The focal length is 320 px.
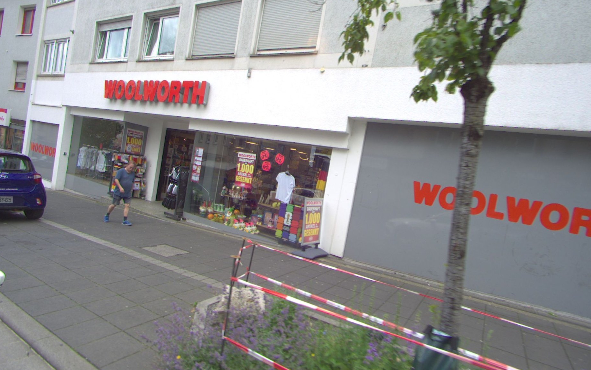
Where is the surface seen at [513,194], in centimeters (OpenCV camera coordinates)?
(354, 16, 506)

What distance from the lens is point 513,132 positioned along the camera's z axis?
5.06 m

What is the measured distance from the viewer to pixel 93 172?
1410cm

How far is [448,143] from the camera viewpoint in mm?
5629

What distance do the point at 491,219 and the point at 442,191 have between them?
2.90 ft

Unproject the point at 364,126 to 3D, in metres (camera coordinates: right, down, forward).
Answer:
(1.41, -1.15, 6.45)

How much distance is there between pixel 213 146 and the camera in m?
9.52

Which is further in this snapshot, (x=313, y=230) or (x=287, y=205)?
(x=287, y=205)

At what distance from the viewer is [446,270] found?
5.49 metres

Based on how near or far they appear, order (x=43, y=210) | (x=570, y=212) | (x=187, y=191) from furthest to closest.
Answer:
(x=187, y=191), (x=43, y=210), (x=570, y=212)

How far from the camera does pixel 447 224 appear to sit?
5.54 metres

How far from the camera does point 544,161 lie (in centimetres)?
487

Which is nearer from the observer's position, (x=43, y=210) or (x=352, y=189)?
(x=352, y=189)

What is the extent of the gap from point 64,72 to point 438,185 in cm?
1599

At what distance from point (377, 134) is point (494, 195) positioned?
2307mm

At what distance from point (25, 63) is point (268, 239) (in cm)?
1820

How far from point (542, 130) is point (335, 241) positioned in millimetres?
3955

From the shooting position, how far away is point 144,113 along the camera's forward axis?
9.98m

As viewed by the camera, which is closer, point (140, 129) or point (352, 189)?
point (352, 189)

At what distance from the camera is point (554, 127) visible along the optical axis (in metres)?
4.58

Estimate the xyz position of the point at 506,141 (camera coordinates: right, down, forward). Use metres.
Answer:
(3.46, -0.68, 5.14)

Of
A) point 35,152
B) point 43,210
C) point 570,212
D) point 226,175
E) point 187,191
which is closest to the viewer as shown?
point 570,212

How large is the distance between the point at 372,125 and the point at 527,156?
8.67 feet
